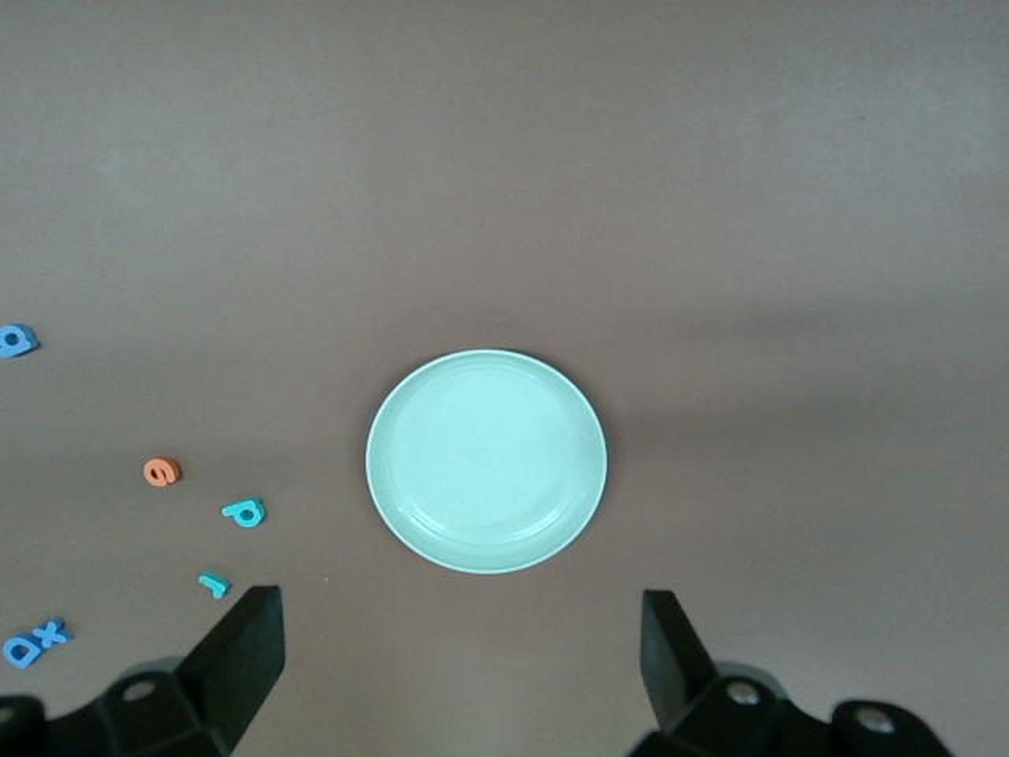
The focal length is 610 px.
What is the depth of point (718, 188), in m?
0.471
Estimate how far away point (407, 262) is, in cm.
48.5
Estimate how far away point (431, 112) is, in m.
0.456
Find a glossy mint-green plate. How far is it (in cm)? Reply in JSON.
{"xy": [484, 445], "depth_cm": 52.1}
